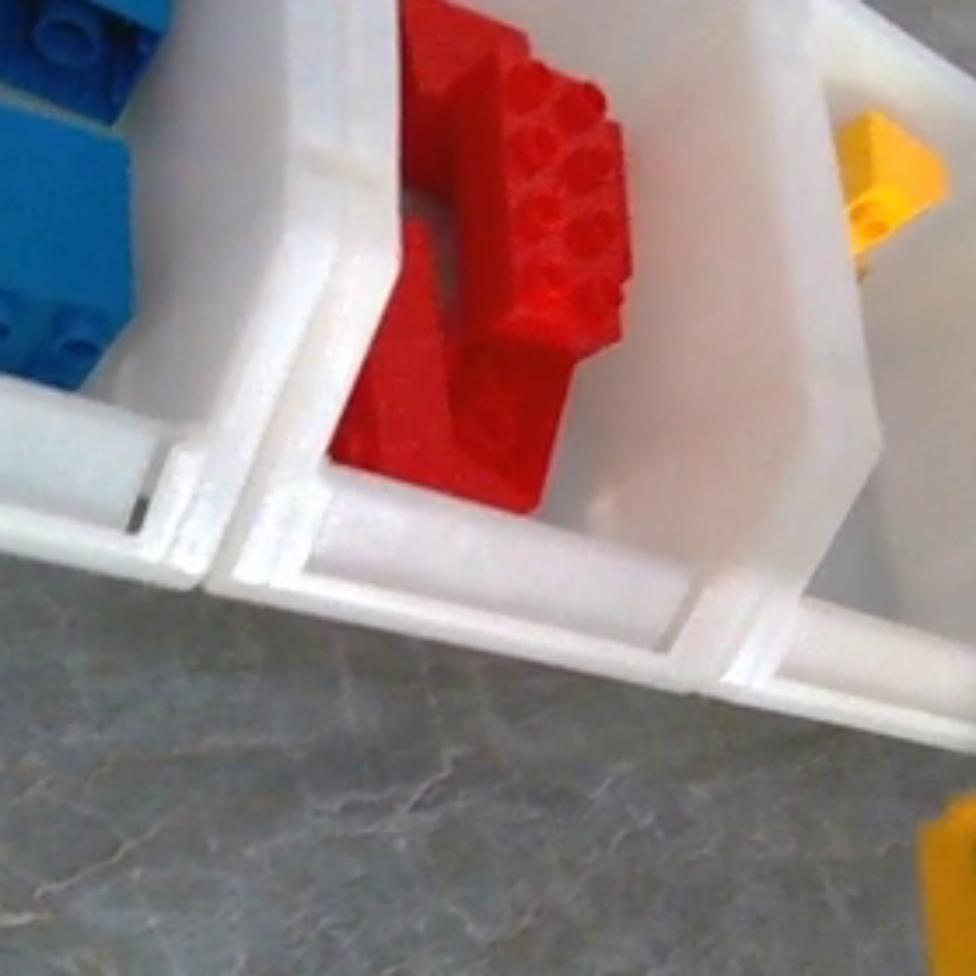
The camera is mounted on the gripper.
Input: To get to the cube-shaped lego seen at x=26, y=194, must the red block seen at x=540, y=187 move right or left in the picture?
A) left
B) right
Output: A
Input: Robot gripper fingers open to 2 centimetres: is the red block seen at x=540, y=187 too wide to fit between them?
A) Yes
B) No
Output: A
